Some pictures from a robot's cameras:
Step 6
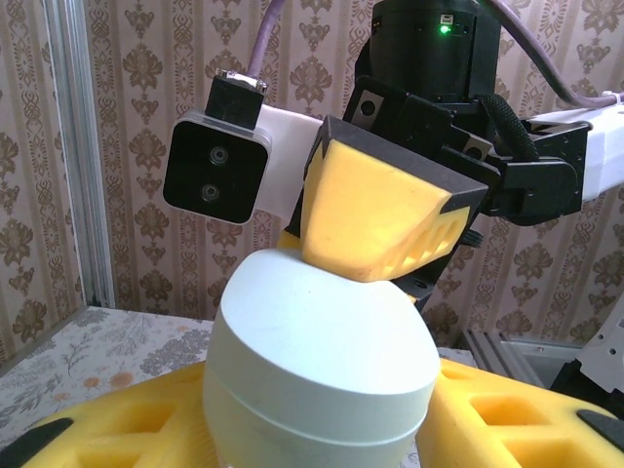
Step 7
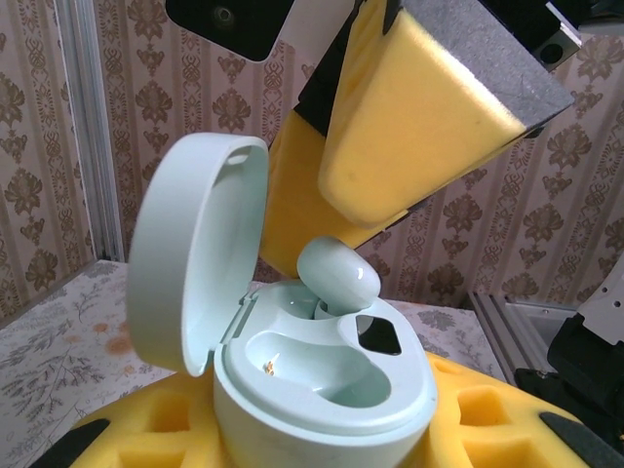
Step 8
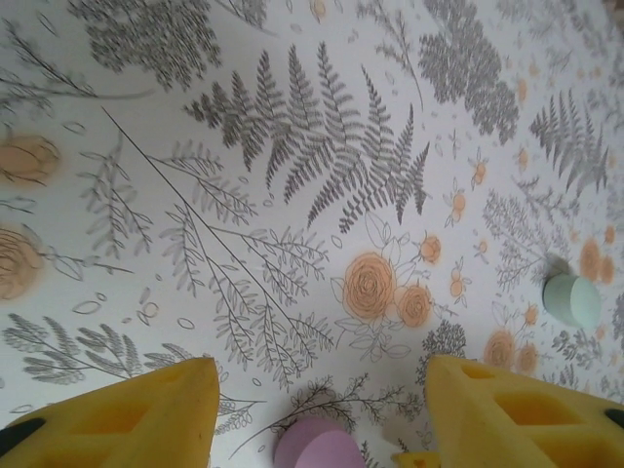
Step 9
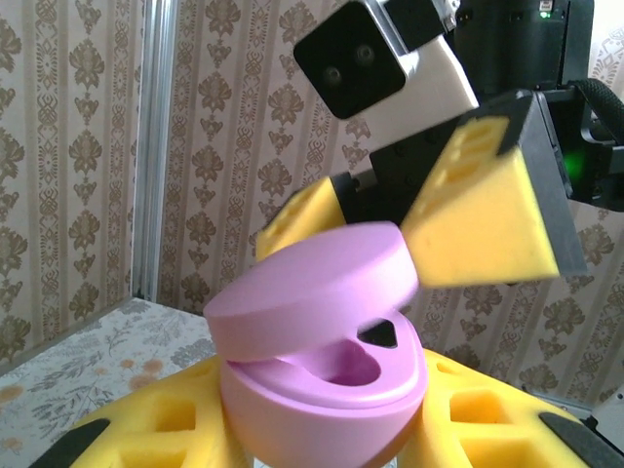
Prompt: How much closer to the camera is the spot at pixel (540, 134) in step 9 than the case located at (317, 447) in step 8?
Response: 2.8 inches

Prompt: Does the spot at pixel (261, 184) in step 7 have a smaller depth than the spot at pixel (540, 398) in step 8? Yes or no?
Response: No

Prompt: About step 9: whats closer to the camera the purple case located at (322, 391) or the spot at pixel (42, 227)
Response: The purple case located at (322, 391)

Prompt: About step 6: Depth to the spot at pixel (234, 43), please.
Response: About 23.8 inches

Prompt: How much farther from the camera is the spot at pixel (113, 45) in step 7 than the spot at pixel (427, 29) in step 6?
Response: 17.6 inches

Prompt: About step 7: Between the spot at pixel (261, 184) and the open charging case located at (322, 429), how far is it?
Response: About 2.4 inches

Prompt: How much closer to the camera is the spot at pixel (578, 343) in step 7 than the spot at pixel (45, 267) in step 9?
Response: 8.2 inches

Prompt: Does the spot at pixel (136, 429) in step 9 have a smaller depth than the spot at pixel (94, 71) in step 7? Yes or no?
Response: Yes

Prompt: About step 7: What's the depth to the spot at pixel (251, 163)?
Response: About 3.5 inches

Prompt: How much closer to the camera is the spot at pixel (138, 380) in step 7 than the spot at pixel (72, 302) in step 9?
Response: 8.0 inches

